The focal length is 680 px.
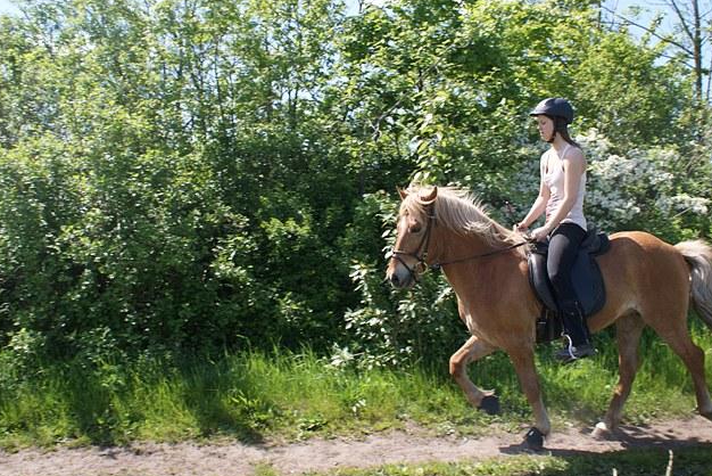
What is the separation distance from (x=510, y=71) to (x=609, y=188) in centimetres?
223

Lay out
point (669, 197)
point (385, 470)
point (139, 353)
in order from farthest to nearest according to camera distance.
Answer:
point (669, 197) → point (139, 353) → point (385, 470)

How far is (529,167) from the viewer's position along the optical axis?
8.74m

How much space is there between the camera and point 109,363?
293 inches

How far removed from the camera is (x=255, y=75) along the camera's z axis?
939cm

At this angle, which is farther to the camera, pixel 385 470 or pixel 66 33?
pixel 66 33

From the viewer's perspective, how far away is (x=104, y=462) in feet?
19.5

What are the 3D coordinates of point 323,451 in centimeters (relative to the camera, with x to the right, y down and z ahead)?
(-28, 188, 605)

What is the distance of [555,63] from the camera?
35.6ft

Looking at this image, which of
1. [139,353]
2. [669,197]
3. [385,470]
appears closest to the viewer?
[385,470]

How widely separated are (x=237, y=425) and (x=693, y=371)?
4.32 meters

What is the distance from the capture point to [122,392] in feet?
23.0

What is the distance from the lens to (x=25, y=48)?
422 inches

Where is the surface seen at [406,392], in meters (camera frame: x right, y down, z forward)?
(0.52, 1.58, 7.00)

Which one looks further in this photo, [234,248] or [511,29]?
[511,29]

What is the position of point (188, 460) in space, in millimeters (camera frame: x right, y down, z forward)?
(-1439, 1910, 5947)

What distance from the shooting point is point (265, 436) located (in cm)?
640

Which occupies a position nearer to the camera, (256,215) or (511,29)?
(256,215)

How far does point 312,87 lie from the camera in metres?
9.70

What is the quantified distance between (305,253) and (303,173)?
117 centimetres

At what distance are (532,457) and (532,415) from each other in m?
0.93

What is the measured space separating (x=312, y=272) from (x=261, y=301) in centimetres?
78

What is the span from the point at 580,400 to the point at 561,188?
8.23ft
